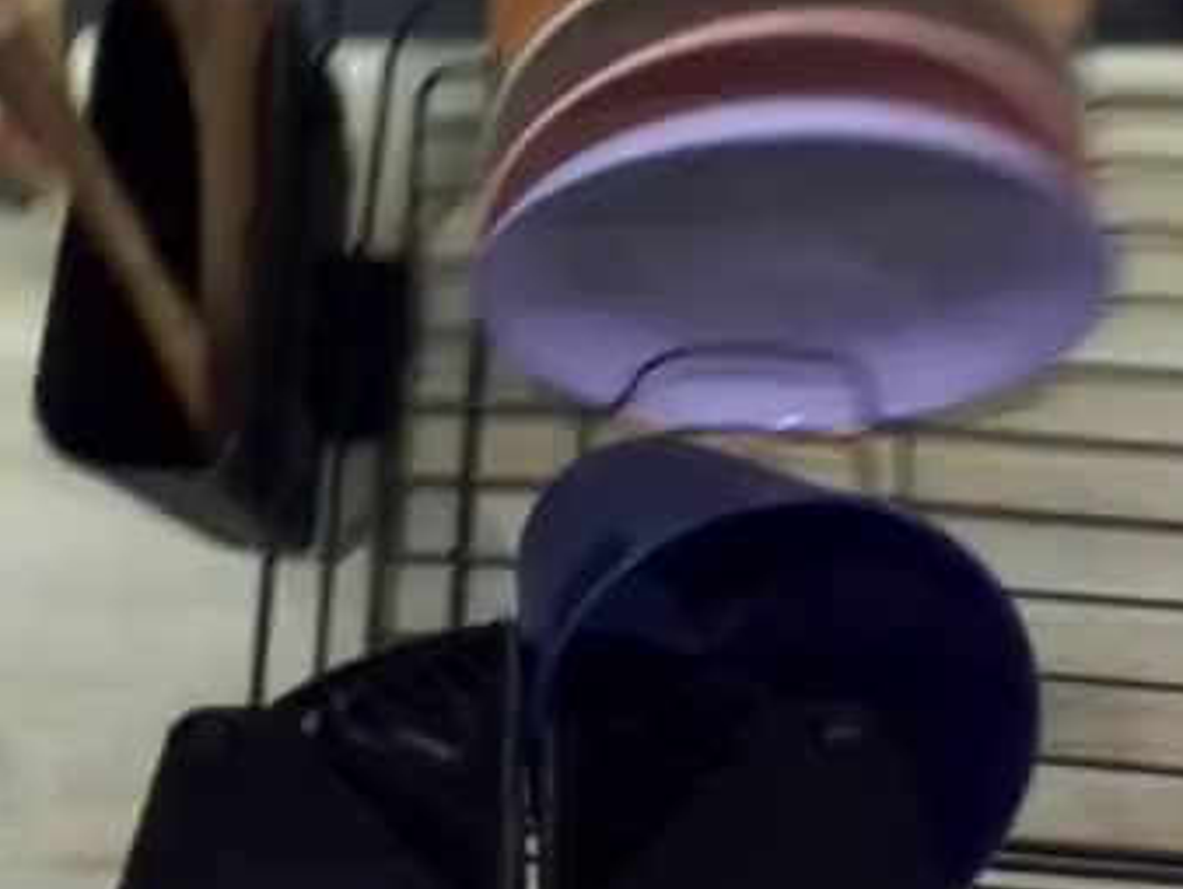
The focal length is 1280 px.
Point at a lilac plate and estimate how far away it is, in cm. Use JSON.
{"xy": [803, 264], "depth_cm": 38.2}
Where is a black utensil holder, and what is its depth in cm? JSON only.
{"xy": [236, 481], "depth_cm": 33.4}
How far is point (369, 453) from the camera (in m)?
0.448
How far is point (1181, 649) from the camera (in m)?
0.429
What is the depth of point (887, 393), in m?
0.422
